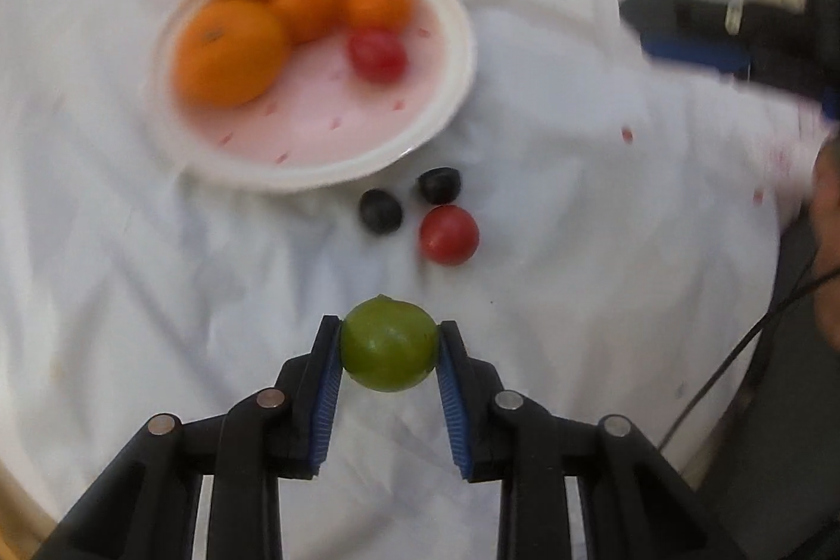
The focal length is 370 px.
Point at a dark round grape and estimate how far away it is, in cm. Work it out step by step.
Position in the image: (380, 211)
Endpoints: (373, 189), (387, 233)
Span in pixels = √((387 - 373)² + (233 - 189)²) = 46 px
Physical span ≈ 2.3 cm
Distance = focal length · physical span / span in pixels = 370 · 2.3 / 46 = 18.5 cm
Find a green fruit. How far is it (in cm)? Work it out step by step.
Position in the image: (386, 338)
Endpoints: (375, 390), (401, 301)
Span in pixels = √((401 - 375)² + (390 - 301)²) = 93 px
Physical span ≈ 2.9 cm
Distance = focal length · physical span / span in pixels = 370 · 2.9 / 93 = 11.5 cm
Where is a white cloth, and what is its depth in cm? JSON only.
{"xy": [89, 289], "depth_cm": 15.6}
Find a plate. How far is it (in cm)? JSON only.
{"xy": [324, 125], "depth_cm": 20.6}
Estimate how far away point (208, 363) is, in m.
0.168
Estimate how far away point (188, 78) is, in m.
0.154
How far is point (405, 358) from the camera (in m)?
0.105
